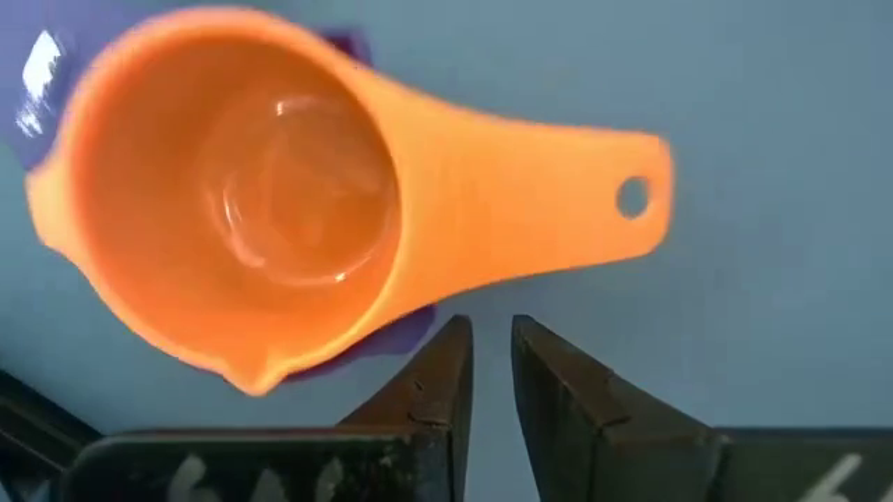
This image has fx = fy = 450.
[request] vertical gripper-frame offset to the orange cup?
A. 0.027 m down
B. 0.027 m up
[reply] B.
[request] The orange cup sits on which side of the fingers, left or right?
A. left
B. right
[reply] A.
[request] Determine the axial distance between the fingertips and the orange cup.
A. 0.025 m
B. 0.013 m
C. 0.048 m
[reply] A.
